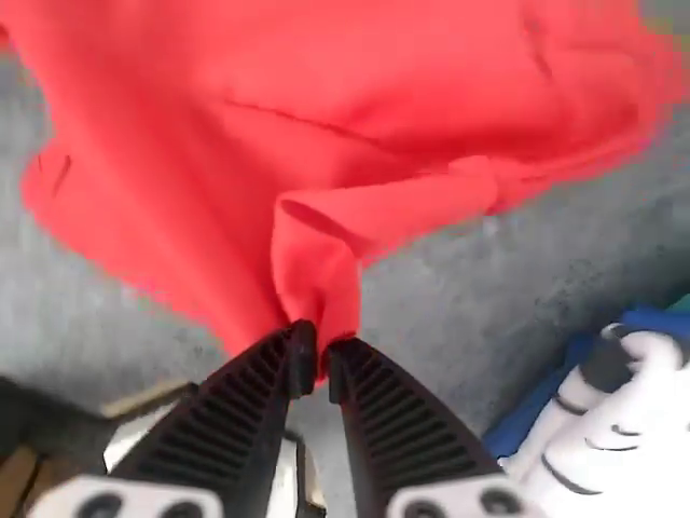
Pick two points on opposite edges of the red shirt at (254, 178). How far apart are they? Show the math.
Physical size ≈ 22.8 cm
Edges: (25, 178), (584, 178)
Size in the image = 584 − 25 = 559 px
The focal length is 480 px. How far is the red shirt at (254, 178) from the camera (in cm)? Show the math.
Depth = focal length × physical size / size in the image = 480 × 22.8 / 559 = 19.6 cm
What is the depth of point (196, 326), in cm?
23.6
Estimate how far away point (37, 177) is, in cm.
19.6
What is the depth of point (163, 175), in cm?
17.8
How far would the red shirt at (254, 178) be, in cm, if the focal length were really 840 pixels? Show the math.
Depth = focal length × physical size / size in the image = 840 × 22.8 / 559 = 34.3 cm
